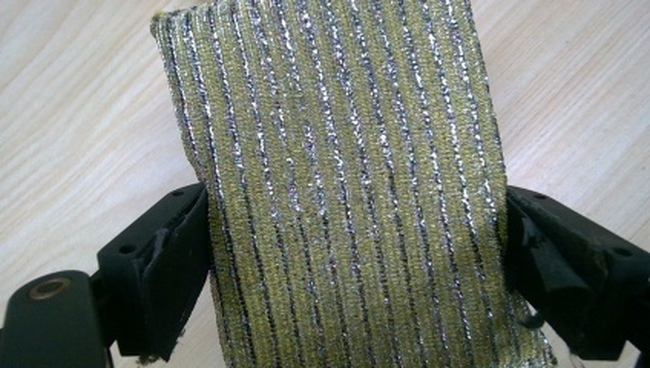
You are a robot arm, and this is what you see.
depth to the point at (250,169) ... 0.092m.
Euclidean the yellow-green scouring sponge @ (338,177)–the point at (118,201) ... 0.123m.
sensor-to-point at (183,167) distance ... 0.160m.
